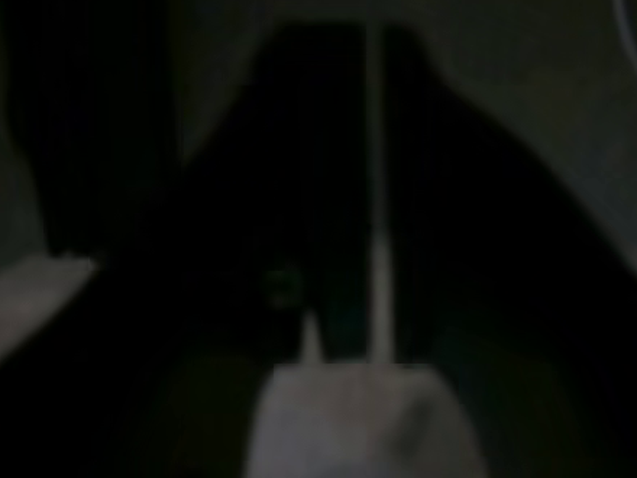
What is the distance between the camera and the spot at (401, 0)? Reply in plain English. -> The depth of the spot at (401, 0) is 571 mm.
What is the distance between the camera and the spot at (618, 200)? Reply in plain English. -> The depth of the spot at (618, 200) is 680 mm.
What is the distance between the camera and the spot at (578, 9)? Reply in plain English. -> The depth of the spot at (578, 9) is 579 mm.
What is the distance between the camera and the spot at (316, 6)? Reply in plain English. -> The depth of the spot at (316, 6) is 572 mm.
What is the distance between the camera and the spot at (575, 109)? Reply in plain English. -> The depth of the spot at (575, 109) is 628 mm.
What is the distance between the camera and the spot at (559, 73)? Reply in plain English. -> The depth of the spot at (559, 73) is 608 mm.
